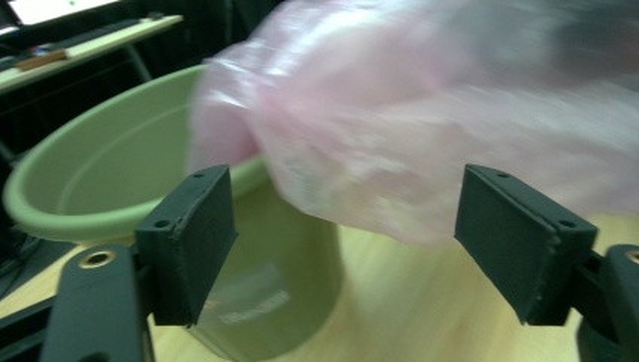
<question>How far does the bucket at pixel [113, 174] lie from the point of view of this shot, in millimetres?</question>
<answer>Approx. 281 millimetres.</answer>
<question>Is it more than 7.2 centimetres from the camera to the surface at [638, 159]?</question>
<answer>Yes.</answer>
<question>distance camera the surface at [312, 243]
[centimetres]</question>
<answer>Approx. 23.4 centimetres.</answer>
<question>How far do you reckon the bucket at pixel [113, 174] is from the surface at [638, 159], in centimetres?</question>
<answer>Approx. 33.8 centimetres.</answer>
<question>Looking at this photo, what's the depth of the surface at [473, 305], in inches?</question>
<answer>Approx. 11.1 inches.</answer>
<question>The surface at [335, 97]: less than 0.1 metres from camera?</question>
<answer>No.</answer>
